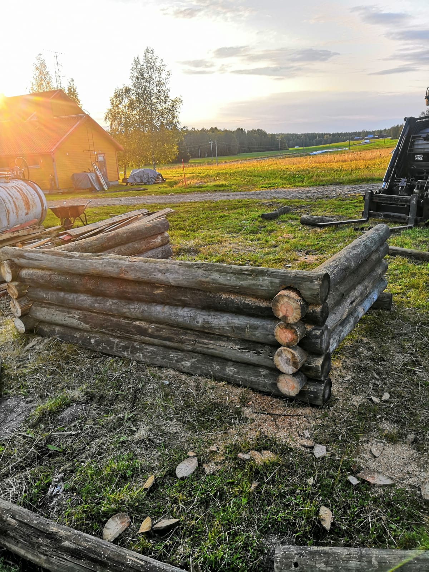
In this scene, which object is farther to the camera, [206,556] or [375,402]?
[375,402]

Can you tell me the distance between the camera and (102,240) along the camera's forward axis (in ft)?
20.6

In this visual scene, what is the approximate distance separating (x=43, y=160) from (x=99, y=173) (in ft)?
12.7

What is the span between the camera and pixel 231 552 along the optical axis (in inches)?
92.1

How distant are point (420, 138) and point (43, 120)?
30.0m

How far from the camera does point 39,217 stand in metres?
10.4

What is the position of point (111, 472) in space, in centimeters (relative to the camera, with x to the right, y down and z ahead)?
(-76, 138, 298)

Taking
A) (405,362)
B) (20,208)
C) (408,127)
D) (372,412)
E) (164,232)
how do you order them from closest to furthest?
1. (372,412)
2. (405,362)
3. (164,232)
4. (20,208)
5. (408,127)

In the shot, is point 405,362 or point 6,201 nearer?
point 405,362

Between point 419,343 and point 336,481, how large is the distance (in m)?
2.47

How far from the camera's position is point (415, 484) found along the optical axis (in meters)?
2.75

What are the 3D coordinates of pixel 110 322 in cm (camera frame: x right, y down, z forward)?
(-121, 43, 468)

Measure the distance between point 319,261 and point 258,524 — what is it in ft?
18.2

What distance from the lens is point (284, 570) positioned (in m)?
2.04

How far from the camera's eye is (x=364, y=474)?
283 centimetres

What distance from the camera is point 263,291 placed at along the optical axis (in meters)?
3.58

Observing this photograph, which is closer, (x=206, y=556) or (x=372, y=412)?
(x=206, y=556)

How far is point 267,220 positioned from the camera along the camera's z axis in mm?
11773

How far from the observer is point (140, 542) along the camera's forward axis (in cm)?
242

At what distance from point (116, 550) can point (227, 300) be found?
2178 mm

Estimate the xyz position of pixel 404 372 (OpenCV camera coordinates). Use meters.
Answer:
(1.93, 0.88, 4.09)

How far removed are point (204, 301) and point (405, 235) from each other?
7.00m

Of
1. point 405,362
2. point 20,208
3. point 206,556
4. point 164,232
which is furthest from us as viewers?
point 20,208
